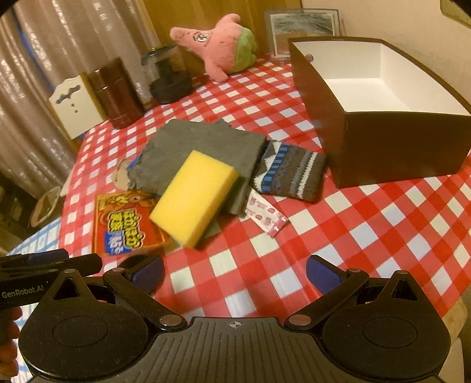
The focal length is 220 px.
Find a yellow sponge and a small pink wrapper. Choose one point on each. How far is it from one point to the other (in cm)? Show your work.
Yellow sponge: at (194, 197), depth ≈ 25.8 cm
Small pink wrapper: at (265, 216), depth ≈ 26.4 cm
Gap in the image plane ≈ 8.7 cm
Depth gap = 26.4 - 25.8 = 0.6 cm
Distance = √(gap in the image plane² + depth gap²) = √(8.7² + 0.6²) = 8.7 cm
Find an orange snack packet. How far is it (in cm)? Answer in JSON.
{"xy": [128, 225], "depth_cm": 27.4}
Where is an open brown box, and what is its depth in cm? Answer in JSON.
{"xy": [380, 124], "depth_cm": 17.8}
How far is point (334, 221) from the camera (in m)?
0.24
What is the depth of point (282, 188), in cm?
26.7
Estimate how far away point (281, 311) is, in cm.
20.2
